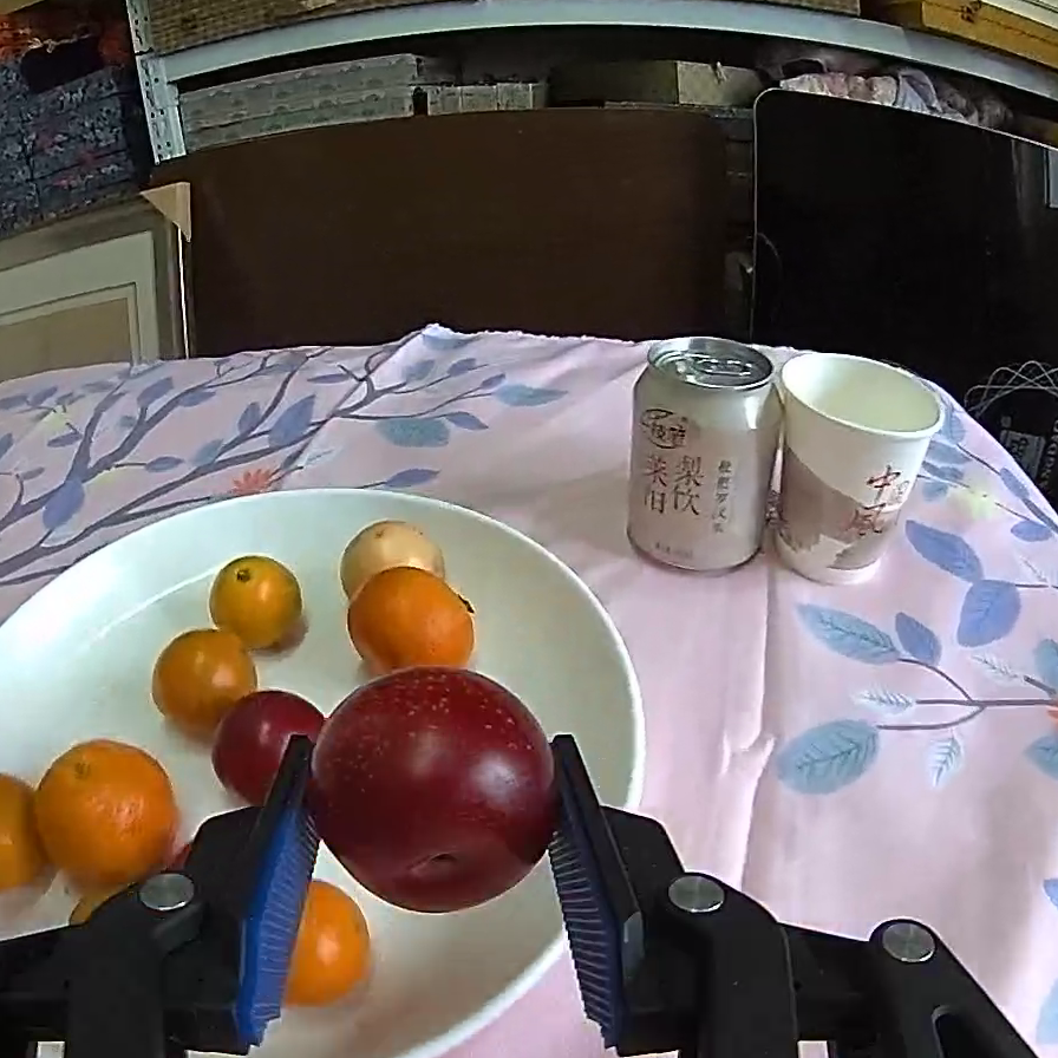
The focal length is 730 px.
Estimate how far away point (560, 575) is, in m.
0.265
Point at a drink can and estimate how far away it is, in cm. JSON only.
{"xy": [703, 471], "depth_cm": 27.6}
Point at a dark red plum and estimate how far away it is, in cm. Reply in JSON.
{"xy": [437, 790], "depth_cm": 9.7}
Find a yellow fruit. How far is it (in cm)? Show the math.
Position in the image: (390, 554)
Endpoints: (340, 569), (433, 542)
Apparent size = sqrt((433 - 340)^2 + (569 - 542)^2) = 97 px
Physical size ≈ 3.7 cm
Distance from the camera = focal length * physical size / apparent size = 730 * 3.7 / 97 = 27.8 cm
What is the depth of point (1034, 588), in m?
0.251
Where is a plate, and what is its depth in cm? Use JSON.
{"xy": [585, 619], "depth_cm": 24.9}
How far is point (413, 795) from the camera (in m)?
0.096
